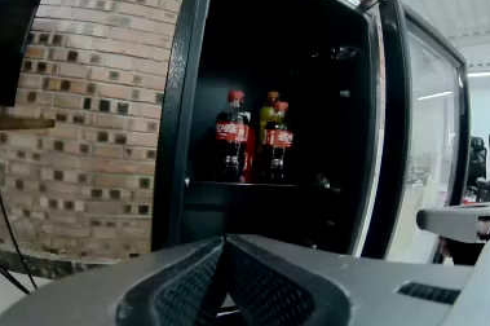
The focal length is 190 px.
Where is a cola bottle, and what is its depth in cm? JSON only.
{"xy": [232, 122], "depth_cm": 33.8}
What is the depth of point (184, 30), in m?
0.215
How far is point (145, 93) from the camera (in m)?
0.780
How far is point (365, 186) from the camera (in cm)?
30.8
